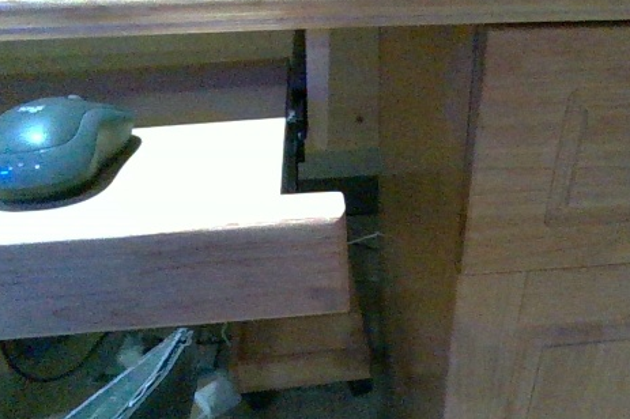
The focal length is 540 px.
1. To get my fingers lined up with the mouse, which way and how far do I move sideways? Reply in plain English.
About 15.1 centimeters to the left, I think.
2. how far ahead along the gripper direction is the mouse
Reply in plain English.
Close to 14.9 centimeters.
